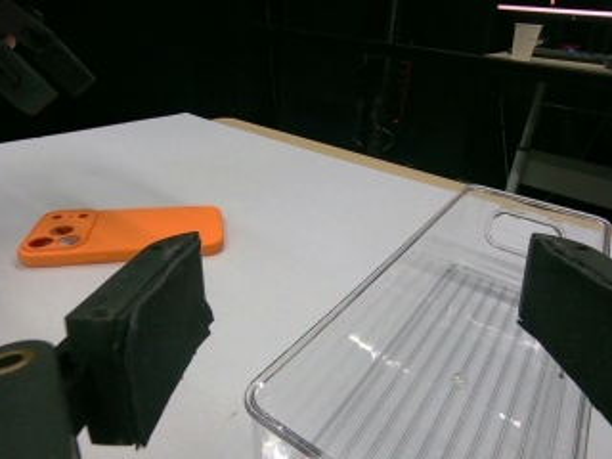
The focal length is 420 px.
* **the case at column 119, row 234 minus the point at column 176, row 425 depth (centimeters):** 14.0
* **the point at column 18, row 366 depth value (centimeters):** 5.8
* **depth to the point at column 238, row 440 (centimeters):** 20.4
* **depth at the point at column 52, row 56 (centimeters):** 34.3
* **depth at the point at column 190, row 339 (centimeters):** 9.1
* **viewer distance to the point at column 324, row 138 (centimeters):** 178.2
